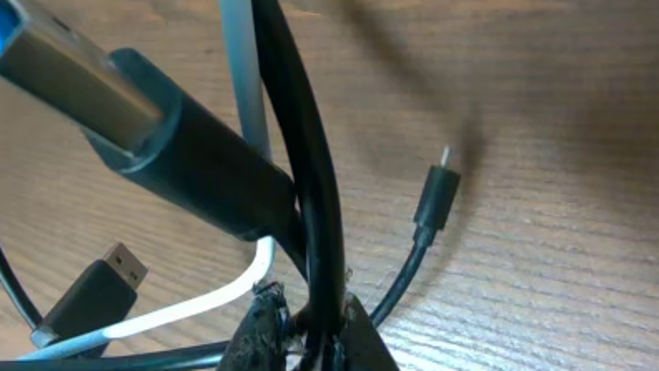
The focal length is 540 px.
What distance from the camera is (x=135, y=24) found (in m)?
0.289

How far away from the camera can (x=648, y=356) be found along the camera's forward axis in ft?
0.560

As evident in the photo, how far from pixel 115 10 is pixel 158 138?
258 millimetres

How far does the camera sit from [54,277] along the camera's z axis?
0.970 ft

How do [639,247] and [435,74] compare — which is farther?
[435,74]

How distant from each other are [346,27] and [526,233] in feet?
0.361

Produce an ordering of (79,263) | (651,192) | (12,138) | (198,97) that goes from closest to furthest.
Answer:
(651,192)
(198,97)
(79,263)
(12,138)

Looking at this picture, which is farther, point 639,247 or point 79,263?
point 79,263

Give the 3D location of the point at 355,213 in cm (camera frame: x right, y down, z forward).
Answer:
(1.0, 1.1, 21.8)

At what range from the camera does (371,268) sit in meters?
0.212

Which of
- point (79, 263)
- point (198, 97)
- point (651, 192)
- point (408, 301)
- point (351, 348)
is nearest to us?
point (351, 348)

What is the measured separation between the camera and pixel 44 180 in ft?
1.015

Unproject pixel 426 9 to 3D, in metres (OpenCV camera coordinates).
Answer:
(0.039, -0.070, 0.213)

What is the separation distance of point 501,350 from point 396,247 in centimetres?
5.0

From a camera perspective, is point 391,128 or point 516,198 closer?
point 516,198

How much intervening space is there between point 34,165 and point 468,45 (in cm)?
26.1

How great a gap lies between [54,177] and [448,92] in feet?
0.757

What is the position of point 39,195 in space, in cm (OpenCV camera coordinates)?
(-17.2, 0.6, 31.0)

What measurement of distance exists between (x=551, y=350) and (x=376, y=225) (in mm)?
72

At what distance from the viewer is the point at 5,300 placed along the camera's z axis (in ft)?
1.030

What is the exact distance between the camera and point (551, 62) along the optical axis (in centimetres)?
19.1

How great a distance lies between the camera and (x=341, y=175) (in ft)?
0.730

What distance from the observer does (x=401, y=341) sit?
8.06 inches
